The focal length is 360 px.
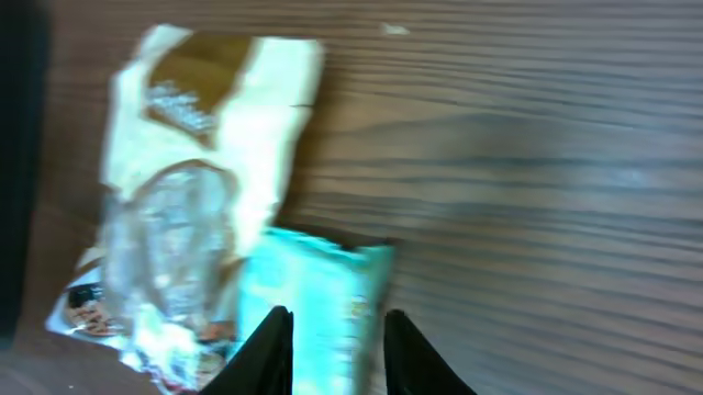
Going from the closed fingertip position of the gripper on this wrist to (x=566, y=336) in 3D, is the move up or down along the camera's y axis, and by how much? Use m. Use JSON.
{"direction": "down", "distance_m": 0.023}

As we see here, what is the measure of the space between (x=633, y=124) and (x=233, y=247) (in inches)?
7.29

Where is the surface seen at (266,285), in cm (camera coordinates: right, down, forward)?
(-4.0, 4.3, 17.2)

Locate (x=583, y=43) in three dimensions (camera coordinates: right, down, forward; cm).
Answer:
(9.5, -6.2, 14.3)

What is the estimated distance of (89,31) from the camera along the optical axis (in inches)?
11.00

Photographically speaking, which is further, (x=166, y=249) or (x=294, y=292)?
(x=166, y=249)

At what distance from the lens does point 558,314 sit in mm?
147

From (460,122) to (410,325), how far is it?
0.11 meters

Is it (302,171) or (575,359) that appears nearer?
(575,359)

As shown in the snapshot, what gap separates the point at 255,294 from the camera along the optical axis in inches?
6.96

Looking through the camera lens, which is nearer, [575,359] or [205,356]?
[575,359]

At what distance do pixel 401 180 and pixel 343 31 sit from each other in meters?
0.09

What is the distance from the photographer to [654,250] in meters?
0.13

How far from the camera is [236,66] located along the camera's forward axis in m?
0.18

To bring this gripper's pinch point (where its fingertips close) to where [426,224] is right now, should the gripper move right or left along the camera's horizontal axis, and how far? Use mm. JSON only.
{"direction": "right", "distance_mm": 37}

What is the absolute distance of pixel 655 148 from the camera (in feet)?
0.44

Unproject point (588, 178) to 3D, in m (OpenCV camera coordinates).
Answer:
(0.097, -0.007, 0.142)

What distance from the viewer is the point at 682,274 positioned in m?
0.13

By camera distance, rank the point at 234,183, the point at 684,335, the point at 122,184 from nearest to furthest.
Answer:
the point at 684,335
the point at 234,183
the point at 122,184

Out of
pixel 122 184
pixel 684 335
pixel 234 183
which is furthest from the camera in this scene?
pixel 122 184

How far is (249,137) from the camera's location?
0.18m

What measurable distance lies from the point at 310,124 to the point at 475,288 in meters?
0.12

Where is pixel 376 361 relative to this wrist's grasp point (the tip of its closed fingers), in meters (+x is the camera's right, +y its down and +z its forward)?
(0.014, 0.050, 0.086)

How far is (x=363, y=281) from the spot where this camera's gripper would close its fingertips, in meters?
0.06

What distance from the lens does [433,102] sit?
0.550 feet

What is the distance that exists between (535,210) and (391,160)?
0.07 meters

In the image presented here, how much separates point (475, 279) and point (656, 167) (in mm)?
81
